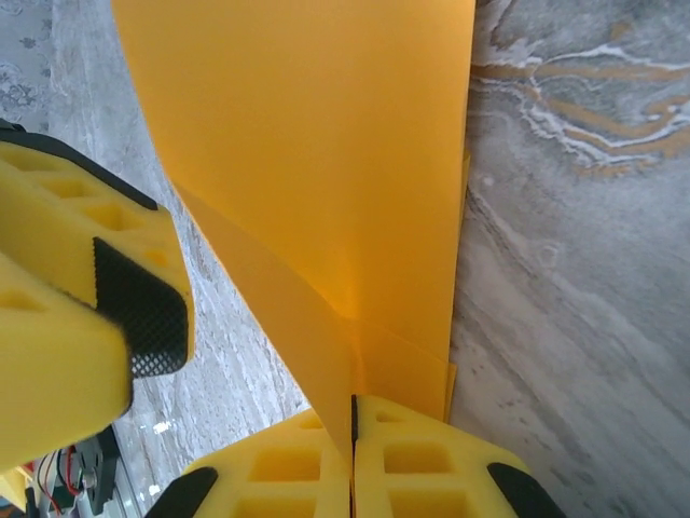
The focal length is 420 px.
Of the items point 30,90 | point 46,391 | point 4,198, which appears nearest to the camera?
point 46,391

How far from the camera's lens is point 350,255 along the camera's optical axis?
9.1cm

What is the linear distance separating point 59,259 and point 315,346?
0.169 feet

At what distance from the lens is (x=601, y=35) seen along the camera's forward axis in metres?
0.063

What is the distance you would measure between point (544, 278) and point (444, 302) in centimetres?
2.0

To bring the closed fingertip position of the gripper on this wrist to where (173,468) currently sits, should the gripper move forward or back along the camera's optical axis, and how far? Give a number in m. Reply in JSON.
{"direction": "forward", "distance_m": 0.112}

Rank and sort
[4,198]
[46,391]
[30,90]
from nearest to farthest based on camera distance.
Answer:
[46,391], [4,198], [30,90]

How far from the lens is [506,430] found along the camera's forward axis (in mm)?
76

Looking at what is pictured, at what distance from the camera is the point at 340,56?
0.085 meters

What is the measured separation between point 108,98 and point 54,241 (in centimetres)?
23.9

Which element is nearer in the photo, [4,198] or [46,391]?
[46,391]

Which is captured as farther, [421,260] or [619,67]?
[421,260]

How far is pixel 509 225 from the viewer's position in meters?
0.074

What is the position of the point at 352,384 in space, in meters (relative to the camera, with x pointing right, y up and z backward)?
(0.001, -0.026, -0.089)

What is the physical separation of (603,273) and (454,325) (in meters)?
0.029

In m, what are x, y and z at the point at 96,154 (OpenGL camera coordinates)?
(-0.179, 0.075, -0.299)

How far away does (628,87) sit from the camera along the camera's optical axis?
0.060m

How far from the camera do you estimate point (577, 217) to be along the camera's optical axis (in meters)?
0.066

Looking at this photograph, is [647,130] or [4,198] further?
[4,198]

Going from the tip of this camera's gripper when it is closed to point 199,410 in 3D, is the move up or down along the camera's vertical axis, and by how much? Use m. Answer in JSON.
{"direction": "down", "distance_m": 0.029}

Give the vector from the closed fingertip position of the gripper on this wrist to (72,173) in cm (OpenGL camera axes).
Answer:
(-6.2, 5.5, 0.0)

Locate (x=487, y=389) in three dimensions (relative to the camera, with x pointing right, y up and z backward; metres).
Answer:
(0.026, -0.024, -0.079)

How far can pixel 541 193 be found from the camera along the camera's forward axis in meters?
0.070

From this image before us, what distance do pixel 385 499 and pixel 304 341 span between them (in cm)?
3.4

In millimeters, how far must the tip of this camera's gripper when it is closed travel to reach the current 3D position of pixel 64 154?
92

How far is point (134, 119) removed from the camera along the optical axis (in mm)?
232
